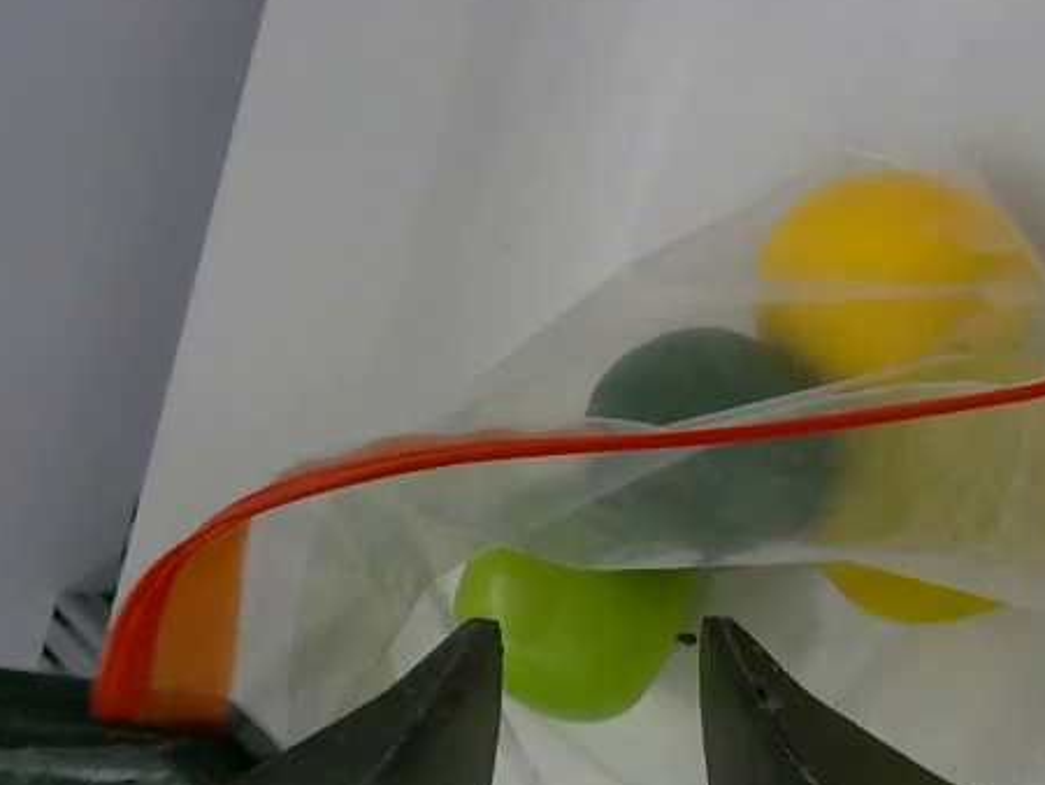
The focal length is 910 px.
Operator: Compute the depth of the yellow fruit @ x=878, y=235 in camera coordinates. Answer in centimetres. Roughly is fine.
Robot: 24 cm
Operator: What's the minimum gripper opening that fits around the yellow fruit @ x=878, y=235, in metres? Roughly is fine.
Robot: 0.07 m
